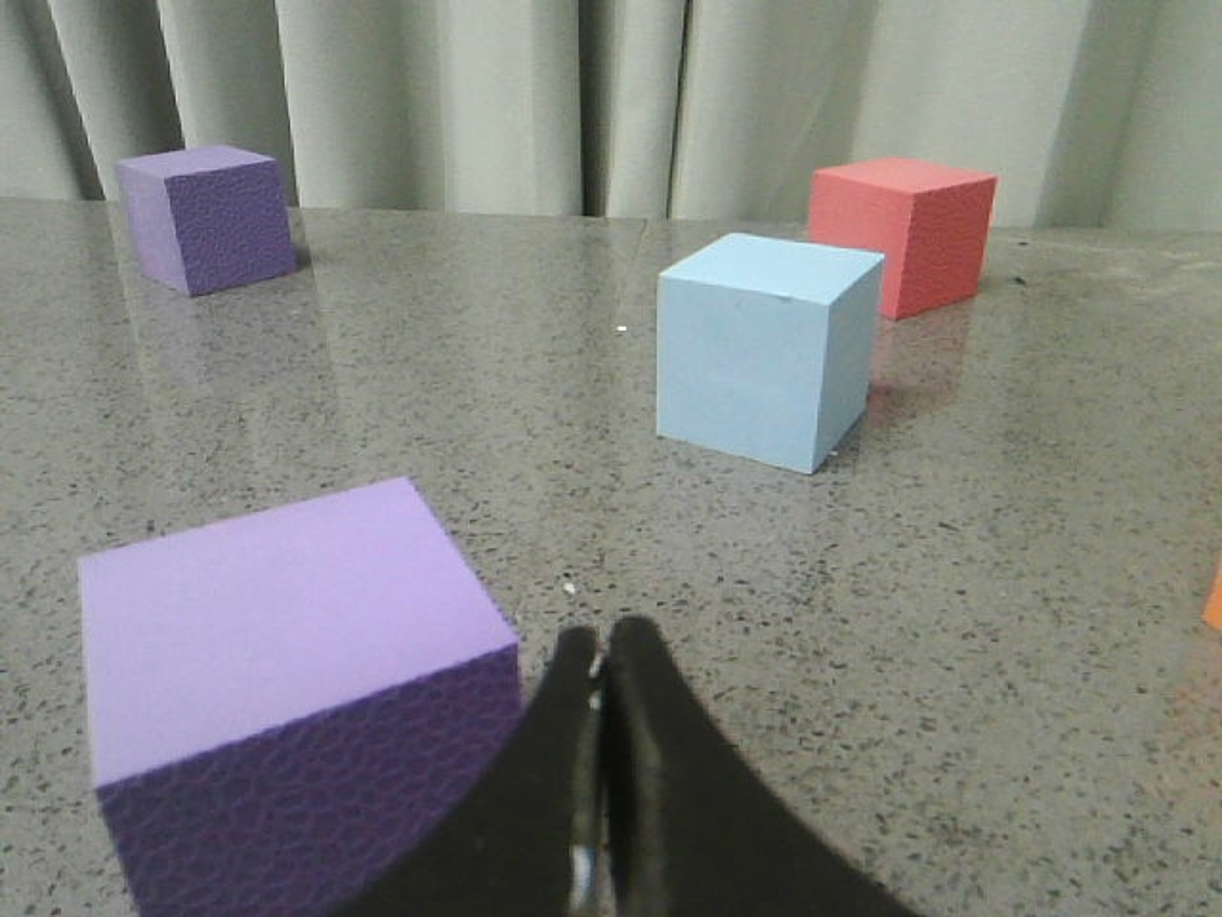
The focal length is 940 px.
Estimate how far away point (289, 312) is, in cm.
45.7
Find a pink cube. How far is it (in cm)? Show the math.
Location: (913, 211)
Endpoints: (810, 223), (981, 253)
Apparent size = √((981 − 810)² + (253 − 223)²) = 174 px
Physical size ≈ 8.3 cm
Depth = focal length × physical size ÷ apparent size = 940 × 8.3 ÷ 174 = 44.8 cm
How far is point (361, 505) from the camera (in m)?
0.186
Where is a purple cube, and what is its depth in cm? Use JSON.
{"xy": [302, 663], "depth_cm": 14.5}
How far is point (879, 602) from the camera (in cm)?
25.4
